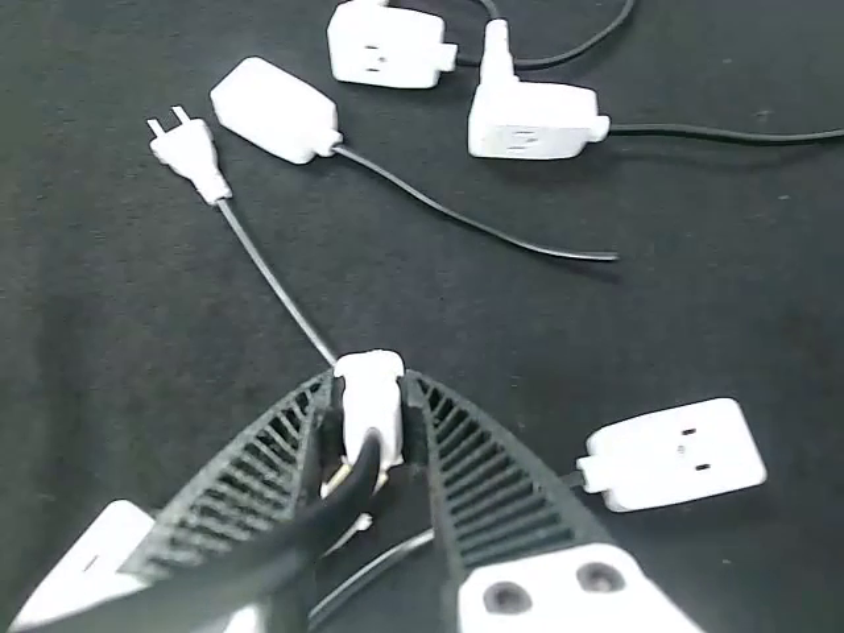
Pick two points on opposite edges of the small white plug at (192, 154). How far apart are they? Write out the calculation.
Physical size ≈ 2.3 cm
Edge pixels: (175, 172), (212, 135)
Size in the image = √((212 − 175)² + (172 − 135)²) = 52 px
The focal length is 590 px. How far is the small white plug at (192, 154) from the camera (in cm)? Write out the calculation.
Depth = focal length × physical size ÷ size in the image = 590 × 2.3 ÷ 52 = 26.1 cm
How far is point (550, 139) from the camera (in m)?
0.26
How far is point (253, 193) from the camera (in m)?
0.27
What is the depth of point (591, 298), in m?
0.24
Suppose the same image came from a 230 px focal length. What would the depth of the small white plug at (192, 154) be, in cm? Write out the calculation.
Depth = focal length × physical size ÷ size in the image = 230 × 2.3 ÷ 52 = 10.2 cm
